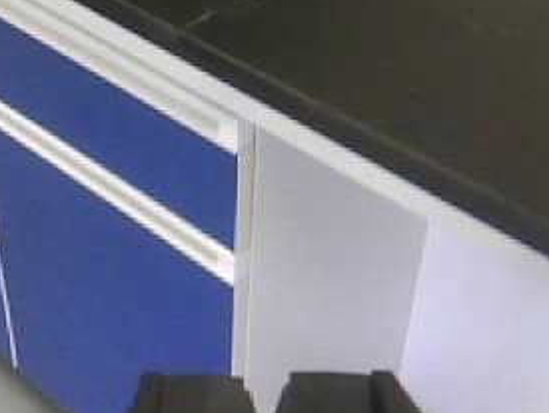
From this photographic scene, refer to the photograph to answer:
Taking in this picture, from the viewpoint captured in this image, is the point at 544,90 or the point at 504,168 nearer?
the point at 504,168

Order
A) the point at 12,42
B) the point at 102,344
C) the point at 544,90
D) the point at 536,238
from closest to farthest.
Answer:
1. the point at 536,238
2. the point at 544,90
3. the point at 12,42
4. the point at 102,344

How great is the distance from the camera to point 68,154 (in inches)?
38.29

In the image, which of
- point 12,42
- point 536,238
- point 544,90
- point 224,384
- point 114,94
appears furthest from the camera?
point 12,42

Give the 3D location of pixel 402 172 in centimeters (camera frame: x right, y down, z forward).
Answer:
(8.3, -2.2, 63.8)

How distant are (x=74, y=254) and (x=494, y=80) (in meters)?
0.543

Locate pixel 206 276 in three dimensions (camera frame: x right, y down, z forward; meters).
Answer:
(-0.062, 0.065, 0.912)

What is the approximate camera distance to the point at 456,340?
1.255 metres

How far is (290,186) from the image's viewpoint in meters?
0.864

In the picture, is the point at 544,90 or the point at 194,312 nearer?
the point at 544,90

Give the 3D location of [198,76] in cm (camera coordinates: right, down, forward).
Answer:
(-5.7, -9.8, 74.0)

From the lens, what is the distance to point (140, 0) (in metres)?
0.763

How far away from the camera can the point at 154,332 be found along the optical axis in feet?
3.389

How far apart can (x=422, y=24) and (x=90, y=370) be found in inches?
25.30

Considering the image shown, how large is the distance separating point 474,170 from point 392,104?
82mm

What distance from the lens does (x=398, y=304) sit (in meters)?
1.218

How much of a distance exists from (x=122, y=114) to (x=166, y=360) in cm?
29.8

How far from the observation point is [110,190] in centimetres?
95.0

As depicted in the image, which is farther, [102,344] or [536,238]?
[102,344]

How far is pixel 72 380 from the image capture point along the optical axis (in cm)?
123.8

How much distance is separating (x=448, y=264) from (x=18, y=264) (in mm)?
519

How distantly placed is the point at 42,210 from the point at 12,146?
78 millimetres

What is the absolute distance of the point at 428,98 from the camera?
2.215ft
